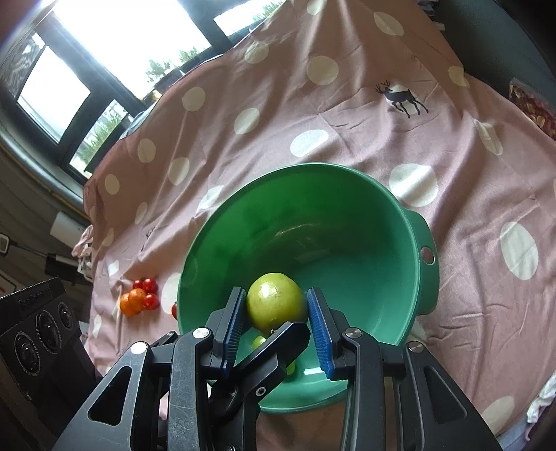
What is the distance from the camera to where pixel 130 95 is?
740 millimetres

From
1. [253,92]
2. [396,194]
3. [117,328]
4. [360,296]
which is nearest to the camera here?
[360,296]

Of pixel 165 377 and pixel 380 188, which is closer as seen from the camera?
pixel 165 377

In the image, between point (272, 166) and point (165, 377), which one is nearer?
point (165, 377)

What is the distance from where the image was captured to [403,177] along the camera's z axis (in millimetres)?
217

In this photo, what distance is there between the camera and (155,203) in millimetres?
467

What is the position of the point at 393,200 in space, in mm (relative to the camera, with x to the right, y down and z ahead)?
(78, -25, 128)

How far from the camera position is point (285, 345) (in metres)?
0.088

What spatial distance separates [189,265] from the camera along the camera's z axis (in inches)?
7.93

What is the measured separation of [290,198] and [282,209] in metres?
0.019

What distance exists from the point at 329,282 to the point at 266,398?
0.122 meters

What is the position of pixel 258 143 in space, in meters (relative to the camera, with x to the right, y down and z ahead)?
(-0.036, -0.181, 0.381)

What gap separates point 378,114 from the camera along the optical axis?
28.4 cm

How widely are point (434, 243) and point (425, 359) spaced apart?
0.081 meters

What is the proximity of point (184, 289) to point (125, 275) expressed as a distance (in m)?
0.298

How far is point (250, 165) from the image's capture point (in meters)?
0.357

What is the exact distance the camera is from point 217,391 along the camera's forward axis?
6.9 centimetres
